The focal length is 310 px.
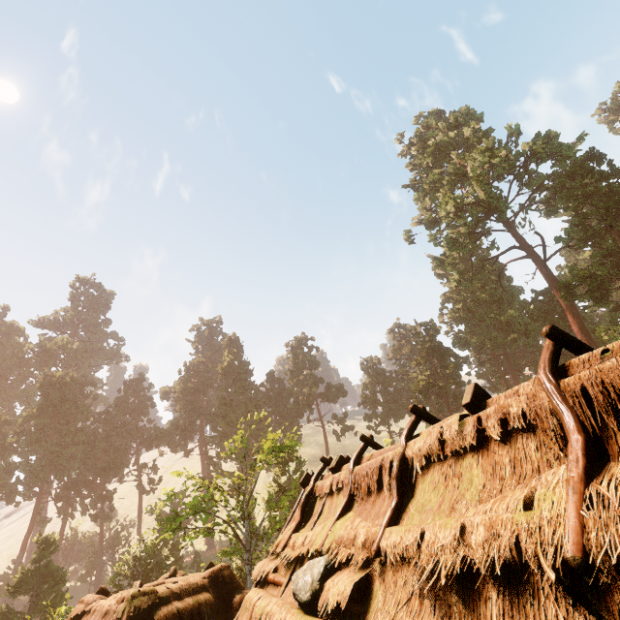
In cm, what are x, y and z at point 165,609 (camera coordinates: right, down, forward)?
(-369, 764, 789)

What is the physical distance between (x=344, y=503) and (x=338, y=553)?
106 centimetres

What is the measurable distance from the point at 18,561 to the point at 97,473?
430 inches

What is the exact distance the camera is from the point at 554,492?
83.2 inches

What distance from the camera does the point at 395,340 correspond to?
59.5 metres

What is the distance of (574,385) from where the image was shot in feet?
8.27

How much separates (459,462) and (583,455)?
147 cm

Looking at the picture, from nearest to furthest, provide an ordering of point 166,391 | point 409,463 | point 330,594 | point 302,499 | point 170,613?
point 330,594 < point 409,463 < point 302,499 < point 170,613 < point 166,391

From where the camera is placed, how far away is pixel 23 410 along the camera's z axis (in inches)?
2368

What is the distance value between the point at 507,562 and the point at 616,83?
87095mm

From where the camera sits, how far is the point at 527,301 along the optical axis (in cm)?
4228

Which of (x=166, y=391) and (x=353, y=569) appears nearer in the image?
(x=353, y=569)

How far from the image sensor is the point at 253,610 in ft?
17.4

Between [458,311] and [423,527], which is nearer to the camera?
[423,527]

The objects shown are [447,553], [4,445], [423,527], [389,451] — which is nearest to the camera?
[447,553]

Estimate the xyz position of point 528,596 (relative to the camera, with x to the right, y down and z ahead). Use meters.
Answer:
(1.37, 1.80, 1.95)

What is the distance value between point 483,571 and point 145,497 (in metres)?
92.4

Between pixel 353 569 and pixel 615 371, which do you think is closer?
pixel 615 371

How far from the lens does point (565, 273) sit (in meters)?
42.5

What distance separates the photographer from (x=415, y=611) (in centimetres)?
269

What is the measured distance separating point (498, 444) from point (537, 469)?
52 centimetres

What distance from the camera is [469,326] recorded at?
46531mm

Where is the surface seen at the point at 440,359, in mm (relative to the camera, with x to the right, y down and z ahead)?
(17404, 6664, 41406)
